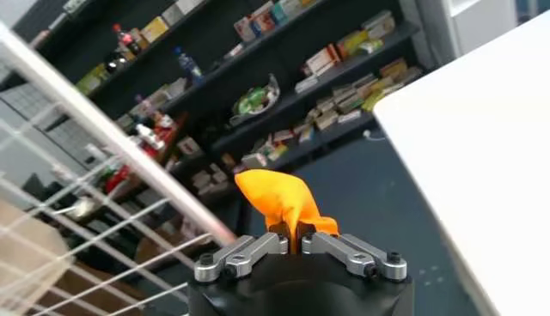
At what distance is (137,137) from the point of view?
1442 mm

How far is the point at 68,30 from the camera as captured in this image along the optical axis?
1.565m

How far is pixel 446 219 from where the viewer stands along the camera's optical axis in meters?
0.340

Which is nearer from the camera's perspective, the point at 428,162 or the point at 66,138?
the point at 428,162

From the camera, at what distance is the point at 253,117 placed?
1.766m

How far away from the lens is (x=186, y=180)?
2337 millimetres

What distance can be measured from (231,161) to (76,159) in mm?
1151

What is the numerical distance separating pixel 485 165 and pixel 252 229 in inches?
62.68

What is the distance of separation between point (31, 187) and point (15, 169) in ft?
0.856

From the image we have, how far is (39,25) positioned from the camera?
62.96 inches

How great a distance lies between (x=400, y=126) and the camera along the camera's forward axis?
0.499 meters

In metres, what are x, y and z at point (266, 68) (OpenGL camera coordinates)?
(-0.068, 0.584, -1.787)

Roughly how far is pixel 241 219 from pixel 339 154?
2.609 ft

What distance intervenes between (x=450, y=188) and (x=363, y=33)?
1.475 meters

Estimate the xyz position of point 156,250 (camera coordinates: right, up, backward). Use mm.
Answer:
(-873, -648, -2030)

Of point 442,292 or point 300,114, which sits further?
point 300,114

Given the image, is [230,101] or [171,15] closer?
[171,15]

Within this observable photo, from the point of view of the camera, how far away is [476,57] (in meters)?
0.508

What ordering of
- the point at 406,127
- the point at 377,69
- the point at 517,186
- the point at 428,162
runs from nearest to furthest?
the point at 517,186
the point at 428,162
the point at 406,127
the point at 377,69

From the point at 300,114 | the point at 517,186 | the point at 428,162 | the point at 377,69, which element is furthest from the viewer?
the point at 300,114

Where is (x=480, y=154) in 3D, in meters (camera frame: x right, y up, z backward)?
(0.271, 0.008, -0.373)

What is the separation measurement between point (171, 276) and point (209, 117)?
3.758 feet

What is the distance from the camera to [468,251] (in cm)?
30.3
